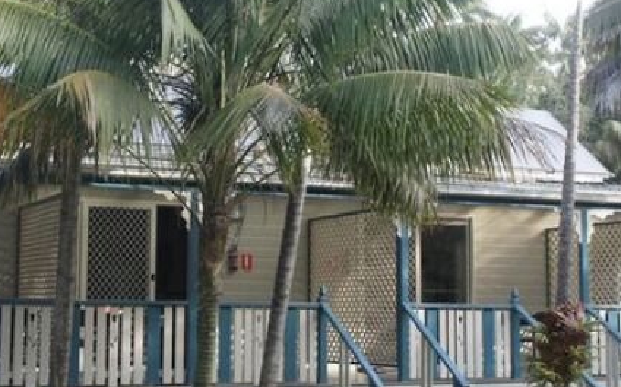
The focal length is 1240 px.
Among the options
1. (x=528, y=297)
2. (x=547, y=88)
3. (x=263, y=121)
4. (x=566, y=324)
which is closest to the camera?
(x=263, y=121)

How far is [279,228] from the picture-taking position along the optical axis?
17690 millimetres

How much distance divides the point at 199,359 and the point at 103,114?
2889 mm

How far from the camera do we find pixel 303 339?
571 inches

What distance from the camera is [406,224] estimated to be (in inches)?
512

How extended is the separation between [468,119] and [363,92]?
3.01 feet

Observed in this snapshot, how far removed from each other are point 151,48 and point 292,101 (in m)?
1.90

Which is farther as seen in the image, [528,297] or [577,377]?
[528,297]

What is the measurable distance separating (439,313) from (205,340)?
15.8 feet

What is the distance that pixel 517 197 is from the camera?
53.4 ft

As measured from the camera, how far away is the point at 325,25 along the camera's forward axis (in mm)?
10669

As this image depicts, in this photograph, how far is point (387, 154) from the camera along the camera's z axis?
1054 cm

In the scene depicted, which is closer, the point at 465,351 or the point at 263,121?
the point at 263,121

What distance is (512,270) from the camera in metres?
19.1

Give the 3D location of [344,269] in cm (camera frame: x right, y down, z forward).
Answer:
(45, 103, 1680)

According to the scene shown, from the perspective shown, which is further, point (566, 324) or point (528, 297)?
point (528, 297)

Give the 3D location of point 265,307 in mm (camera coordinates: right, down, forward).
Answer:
(-527, 1323, 14421)

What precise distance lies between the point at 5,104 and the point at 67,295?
2140mm

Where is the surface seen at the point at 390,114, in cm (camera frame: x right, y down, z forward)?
(66, -65, 1020)

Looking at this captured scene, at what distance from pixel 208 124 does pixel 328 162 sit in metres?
1.44

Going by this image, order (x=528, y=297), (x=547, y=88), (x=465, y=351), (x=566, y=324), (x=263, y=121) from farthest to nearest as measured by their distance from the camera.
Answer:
1. (x=547, y=88)
2. (x=528, y=297)
3. (x=465, y=351)
4. (x=566, y=324)
5. (x=263, y=121)

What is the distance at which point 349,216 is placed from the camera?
654 inches

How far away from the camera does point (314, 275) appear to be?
17.4 metres
